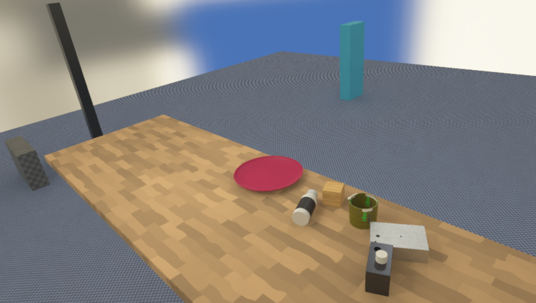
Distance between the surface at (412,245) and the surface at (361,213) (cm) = 13
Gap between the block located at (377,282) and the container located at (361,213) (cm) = 10
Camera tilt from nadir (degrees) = 64
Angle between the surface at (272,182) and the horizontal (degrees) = 0
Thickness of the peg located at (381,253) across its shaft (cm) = 2
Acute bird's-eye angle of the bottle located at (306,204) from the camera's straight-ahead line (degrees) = 25
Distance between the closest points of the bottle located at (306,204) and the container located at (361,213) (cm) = 9
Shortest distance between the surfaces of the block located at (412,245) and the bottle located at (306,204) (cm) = 14
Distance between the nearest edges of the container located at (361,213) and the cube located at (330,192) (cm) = 4
